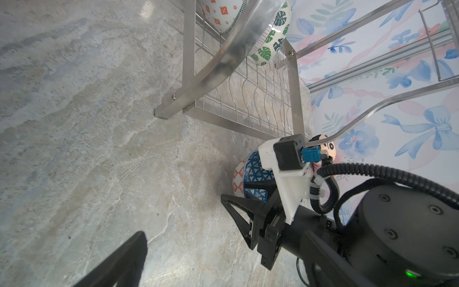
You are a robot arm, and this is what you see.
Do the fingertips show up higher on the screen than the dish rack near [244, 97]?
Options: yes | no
no
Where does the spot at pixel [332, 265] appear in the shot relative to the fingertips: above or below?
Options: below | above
below
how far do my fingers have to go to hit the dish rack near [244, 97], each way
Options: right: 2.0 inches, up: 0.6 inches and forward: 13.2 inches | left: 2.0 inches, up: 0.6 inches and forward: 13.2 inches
right: 2.0 inches, up: 0.6 inches and forward: 13.2 inches
